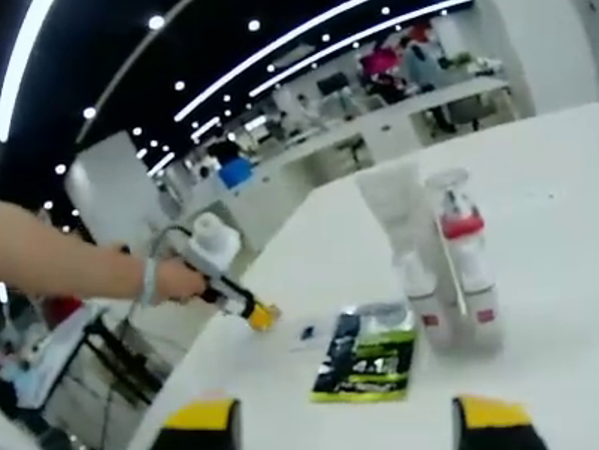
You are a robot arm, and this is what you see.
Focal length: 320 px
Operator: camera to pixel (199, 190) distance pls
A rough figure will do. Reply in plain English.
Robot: Pixel (199, 190) sits 3.56 m from the camera.
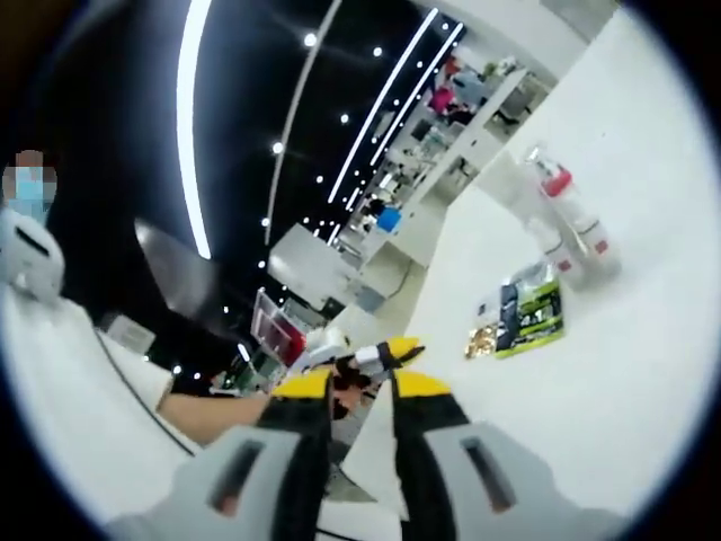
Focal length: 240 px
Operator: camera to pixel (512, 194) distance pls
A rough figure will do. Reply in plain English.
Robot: Pixel (512, 194) sits 0.21 m from the camera.
